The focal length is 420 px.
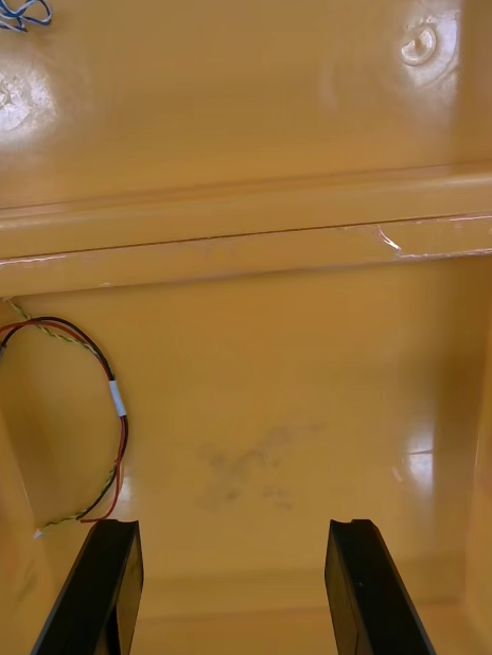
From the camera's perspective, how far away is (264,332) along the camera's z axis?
0.243 metres

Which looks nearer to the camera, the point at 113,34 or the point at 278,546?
the point at 113,34

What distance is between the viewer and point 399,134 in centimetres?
21.2

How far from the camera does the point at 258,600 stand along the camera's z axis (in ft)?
1.013

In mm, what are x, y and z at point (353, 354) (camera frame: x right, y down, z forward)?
(64, 16, 249)

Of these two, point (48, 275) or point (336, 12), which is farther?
point (336, 12)

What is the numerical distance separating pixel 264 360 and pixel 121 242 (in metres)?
0.118

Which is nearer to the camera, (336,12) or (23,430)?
(336,12)

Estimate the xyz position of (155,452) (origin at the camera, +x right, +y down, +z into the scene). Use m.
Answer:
(-0.058, 0.080, 0.267)

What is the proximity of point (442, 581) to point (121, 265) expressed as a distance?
0.321 m

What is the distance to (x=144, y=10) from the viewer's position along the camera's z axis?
0.191 m

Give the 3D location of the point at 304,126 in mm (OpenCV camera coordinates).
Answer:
(29, -101, 210)

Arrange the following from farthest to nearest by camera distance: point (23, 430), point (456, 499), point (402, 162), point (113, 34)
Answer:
point (456, 499) → point (23, 430) → point (402, 162) → point (113, 34)

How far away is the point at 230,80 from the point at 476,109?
0.124m

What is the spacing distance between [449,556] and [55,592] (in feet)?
0.946

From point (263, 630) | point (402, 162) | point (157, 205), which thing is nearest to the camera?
point (157, 205)

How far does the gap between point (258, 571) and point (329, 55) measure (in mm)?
325

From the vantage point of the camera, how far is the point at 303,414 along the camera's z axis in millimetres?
261

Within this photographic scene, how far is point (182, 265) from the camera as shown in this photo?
0.544ft

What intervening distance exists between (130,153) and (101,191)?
25 millimetres

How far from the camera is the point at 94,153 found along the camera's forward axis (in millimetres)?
211

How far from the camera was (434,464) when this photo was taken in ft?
0.903

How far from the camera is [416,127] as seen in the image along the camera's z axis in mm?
212
